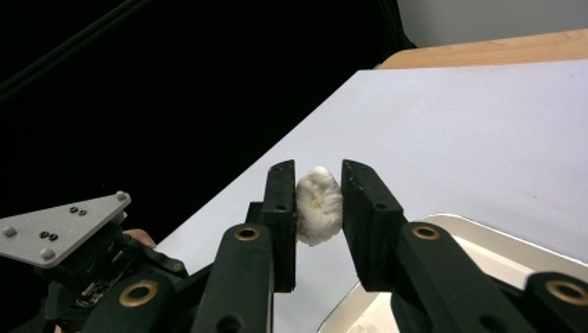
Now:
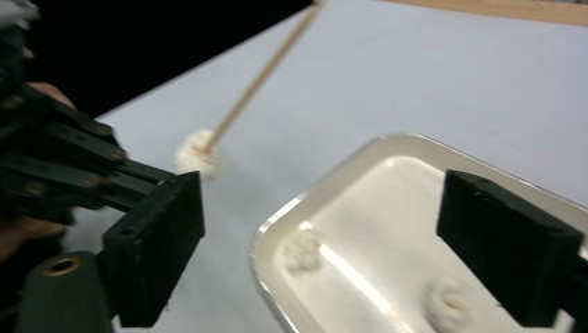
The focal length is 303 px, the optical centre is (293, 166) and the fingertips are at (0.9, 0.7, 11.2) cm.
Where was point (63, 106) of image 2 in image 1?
[148, 249]
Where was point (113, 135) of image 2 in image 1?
[184, 269]
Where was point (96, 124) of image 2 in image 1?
[173, 260]
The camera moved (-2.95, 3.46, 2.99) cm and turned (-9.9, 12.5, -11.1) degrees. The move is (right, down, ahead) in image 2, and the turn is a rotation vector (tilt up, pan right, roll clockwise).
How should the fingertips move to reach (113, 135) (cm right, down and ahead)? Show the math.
Same point in image 1: (184, 269)
Lens distortion: small
Without the rotation = (184, 269) rotated by (9.9, -12.5, 11.1) degrees = (93, 191)
Parallax in y = 191 - 135 = 56 px
Pixels from centre = 191 - 166 = 25 px
Depth = (focal length * move down - pixels from centre * move ahead) / parallax = (303 * 3.46 - 25 * 2.99) / 56 = (1048.38 - 74.75) / 56 = 973.63 / 56 = 17.4 cm
Right of the camera ≈ -10.5 cm
Down from the camera ≈ -1.8 cm
From the fingertips = (right, down, depth) - fingertips = (-10.5, -1.8, 17.4) - (0.9, 0.7, 11.2) = (-11.4, -2.5, 6.2) cm
Is that point where the fingertips would close? no
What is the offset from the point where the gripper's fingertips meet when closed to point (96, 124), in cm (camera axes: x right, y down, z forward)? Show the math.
Same point in image 1: (173, 260)
Lens distortion: small
Without the rotation = (173, 260) rotated by (9.9, -12.5, 11.1) degrees = (81, 180)
Parallax in y = 180 - 124 = 56 px
Pixels from centre = 180 - 166 = 14 px
Depth = (focal length * move down - pixels from centre * move ahead) / parallax = (303 * 3.46 - 14 * 2.99) / 56 = (1048.38 - 41.86) / 56 = 1006.52 / 56 = 18.0 cm
Right of the camera = (x - centre x) * depth / focal length = (96 - 293) * 18.0 / 303 = -11.7 cm
Down from the camera = (y - centre y) * depth / focal length = (124 - 166) * 18.0 / 303 = -2.5 cm
From the fingertips = (right, down, depth) - fingertips = (-11.7, -2.5, 18.0) - (0.9, 0.7, 11.2) = (-12.6, -3.2, 6.8) cm
Is that point where the fingertips would close? no
